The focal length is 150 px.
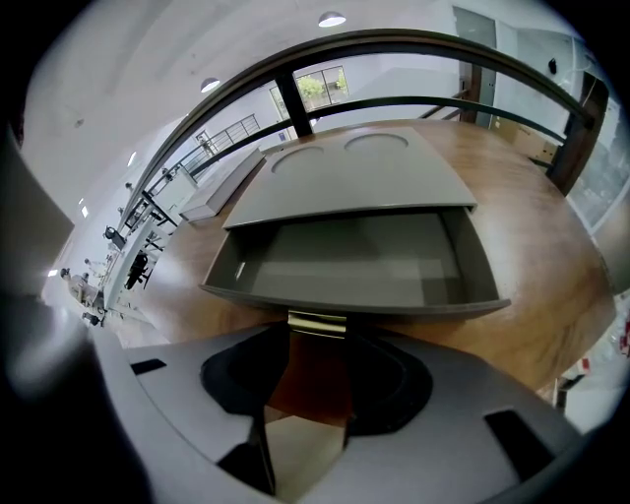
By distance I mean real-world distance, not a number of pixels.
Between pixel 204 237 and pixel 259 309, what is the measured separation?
0.224 meters

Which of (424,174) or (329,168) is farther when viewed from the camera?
(329,168)

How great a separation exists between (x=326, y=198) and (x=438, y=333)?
0.140 m

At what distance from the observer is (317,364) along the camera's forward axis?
0.099m

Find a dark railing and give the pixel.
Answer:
(395, 44)

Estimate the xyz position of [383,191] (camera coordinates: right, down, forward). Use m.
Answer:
(0.052, -0.047, 0.104)

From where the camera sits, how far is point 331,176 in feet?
0.444

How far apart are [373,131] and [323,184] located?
14.9 centimetres

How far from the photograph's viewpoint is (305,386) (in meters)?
0.092

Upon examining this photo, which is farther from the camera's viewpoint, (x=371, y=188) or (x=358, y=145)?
(x=358, y=145)

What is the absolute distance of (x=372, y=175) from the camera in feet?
0.388

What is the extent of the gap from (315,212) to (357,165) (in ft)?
0.238

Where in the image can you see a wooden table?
(533, 256)

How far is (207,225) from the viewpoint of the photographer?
28.4 cm

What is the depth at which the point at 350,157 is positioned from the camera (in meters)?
0.146

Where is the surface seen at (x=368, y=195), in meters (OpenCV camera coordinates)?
(0.041, -0.043, 0.106)

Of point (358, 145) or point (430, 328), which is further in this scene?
point (358, 145)

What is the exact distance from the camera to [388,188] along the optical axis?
0.341 ft

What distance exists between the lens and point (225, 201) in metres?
0.311
